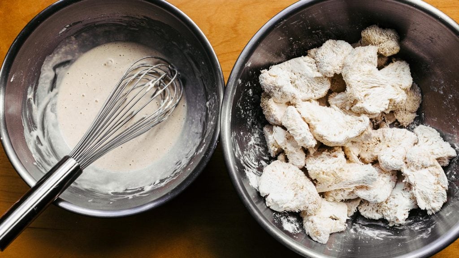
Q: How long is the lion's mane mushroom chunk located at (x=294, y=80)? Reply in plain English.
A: From one end to the other, the lion's mane mushroom chunk located at (x=294, y=80) is roughly 6.8 cm.
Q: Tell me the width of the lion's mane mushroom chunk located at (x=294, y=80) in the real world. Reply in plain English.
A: Side to side, the width of the lion's mane mushroom chunk located at (x=294, y=80) is about 4.1 cm.
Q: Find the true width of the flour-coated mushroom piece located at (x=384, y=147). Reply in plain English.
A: The real-world width of the flour-coated mushroom piece located at (x=384, y=147) is close to 4.2 cm.
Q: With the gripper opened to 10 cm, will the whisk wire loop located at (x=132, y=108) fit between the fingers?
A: Yes.
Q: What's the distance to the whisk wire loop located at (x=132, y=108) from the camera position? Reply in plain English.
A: From the viewpoint of this photo, the whisk wire loop located at (x=132, y=108) is 51.7 cm away.
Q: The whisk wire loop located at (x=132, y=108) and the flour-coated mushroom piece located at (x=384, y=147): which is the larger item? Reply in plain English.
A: Physically, out of the flour-coated mushroom piece located at (x=384, y=147) and the whisk wire loop located at (x=132, y=108), the larger is the whisk wire loop.
